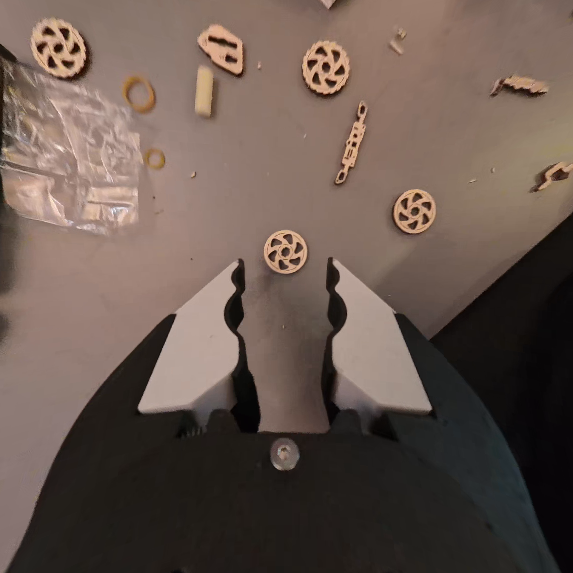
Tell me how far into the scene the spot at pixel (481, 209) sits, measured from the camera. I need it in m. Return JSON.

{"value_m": 0.184}

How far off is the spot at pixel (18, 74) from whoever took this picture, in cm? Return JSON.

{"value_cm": 14.7}

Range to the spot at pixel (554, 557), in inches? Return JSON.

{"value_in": 6.3}

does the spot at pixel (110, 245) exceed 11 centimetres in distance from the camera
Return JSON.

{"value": true}

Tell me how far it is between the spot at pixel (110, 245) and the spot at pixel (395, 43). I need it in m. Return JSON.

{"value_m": 0.244}

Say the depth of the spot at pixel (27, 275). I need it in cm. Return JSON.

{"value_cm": 17.0}

